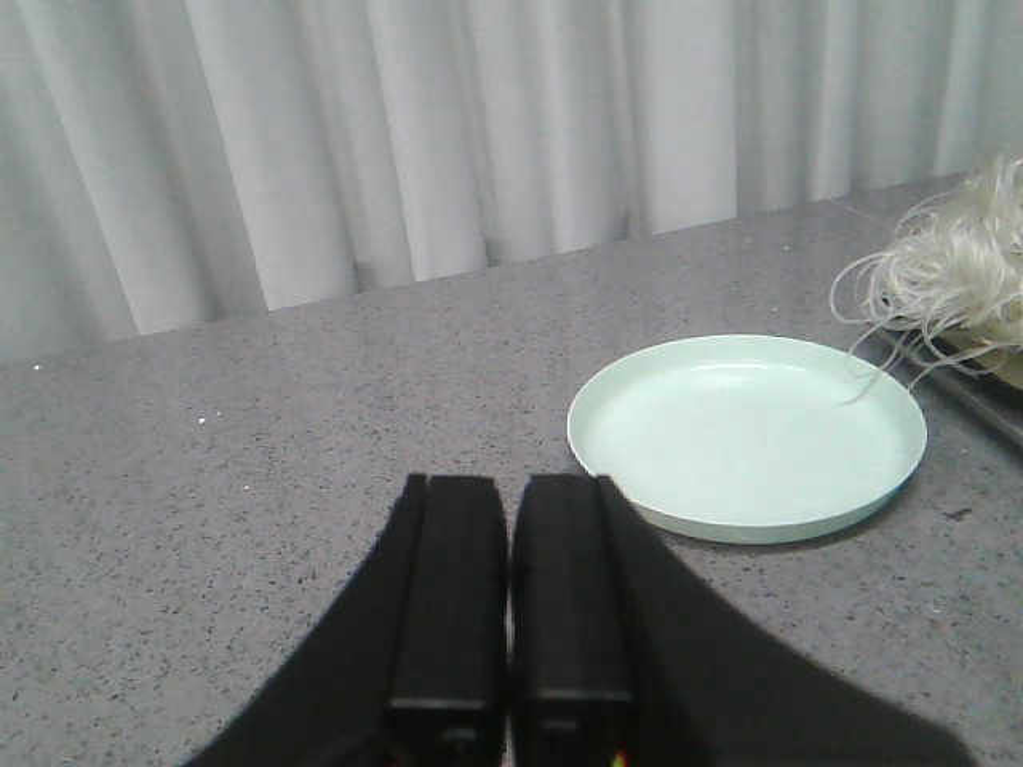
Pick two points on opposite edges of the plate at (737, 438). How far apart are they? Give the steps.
Actual size: about 17.8 cm
Edges: (569, 439), (926, 439)
Size in the image = 926 - 569 = 357 px
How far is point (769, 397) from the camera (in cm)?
47.0
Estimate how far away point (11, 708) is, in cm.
34.2
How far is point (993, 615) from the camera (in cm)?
31.4
